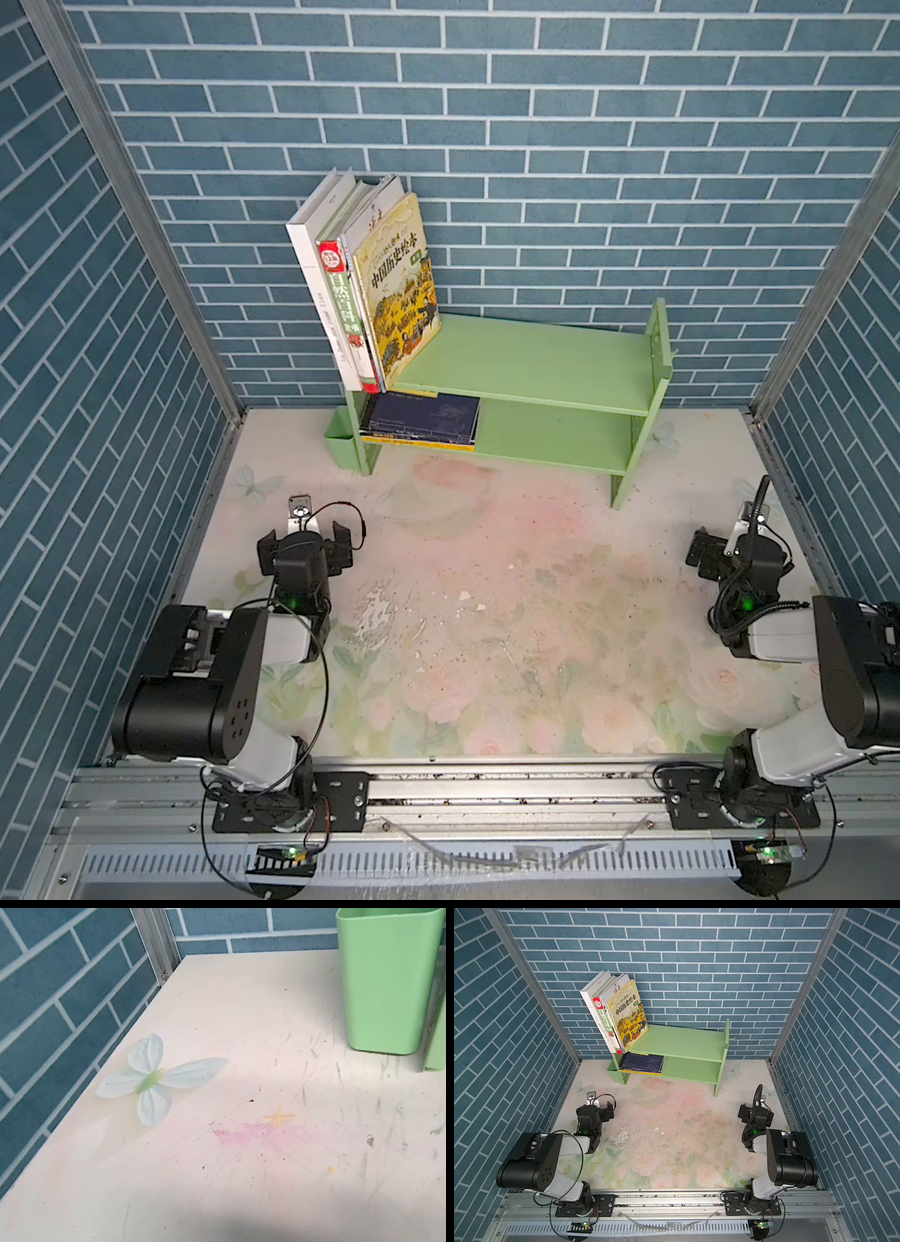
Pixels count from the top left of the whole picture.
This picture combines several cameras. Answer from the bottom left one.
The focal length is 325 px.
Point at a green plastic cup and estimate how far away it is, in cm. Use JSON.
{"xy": [389, 959], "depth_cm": 20.3}
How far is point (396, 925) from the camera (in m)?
0.19
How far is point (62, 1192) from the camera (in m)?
0.23
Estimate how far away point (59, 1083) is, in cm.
34.6
